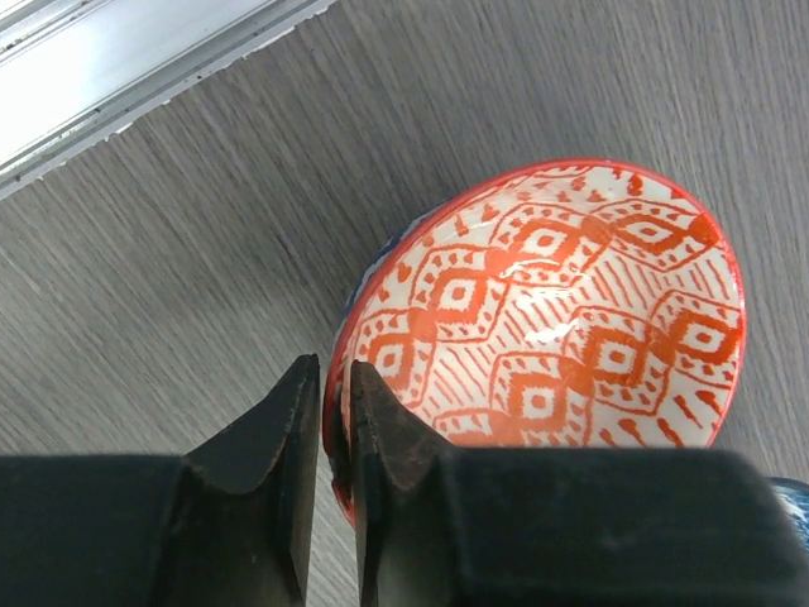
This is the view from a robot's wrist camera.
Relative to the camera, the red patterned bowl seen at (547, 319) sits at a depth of 0.157 meters.
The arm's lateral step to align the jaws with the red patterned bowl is 0.062 meters to the right.
